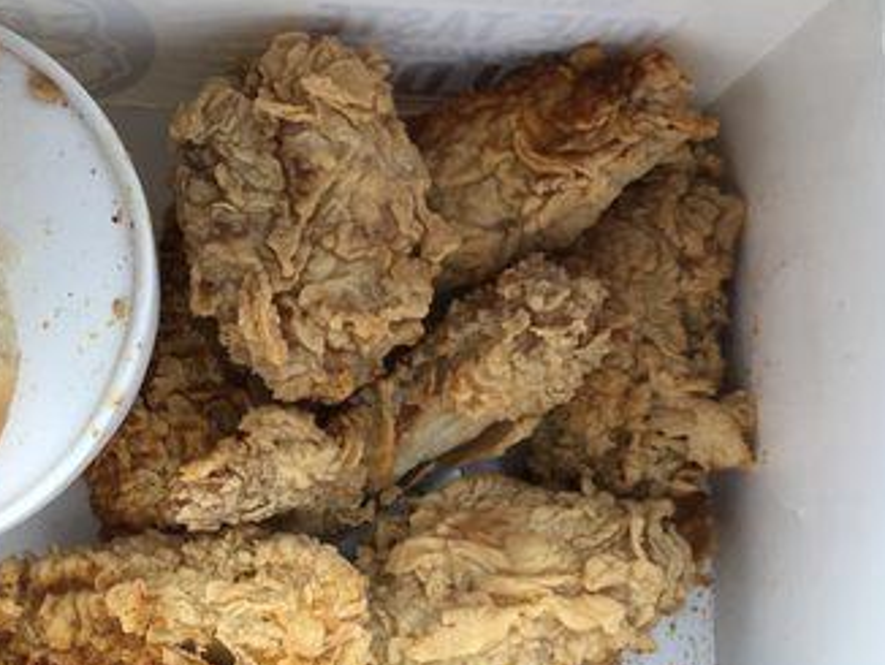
### Camera-to-white paper cup range, in centimeters? Just the number.
40.8

### what depth is the fried chicken piece at (384, 419) at
I need it in centimeters. Just the number.
43.1

### what is distance of the crispy chicken wing at (161, 625) to the camera
I need it in centimeters. Just the number.
40.2

### Depth estimate for point (52, 20), please. I need it in centimeters. Just the number.
42.4

### depth of point (460, 650)
I need it in centimeters. Just the number.
41.4

### In this picture, how far from the camera is point (883, 446), in centimeters? Just the number.
40.3

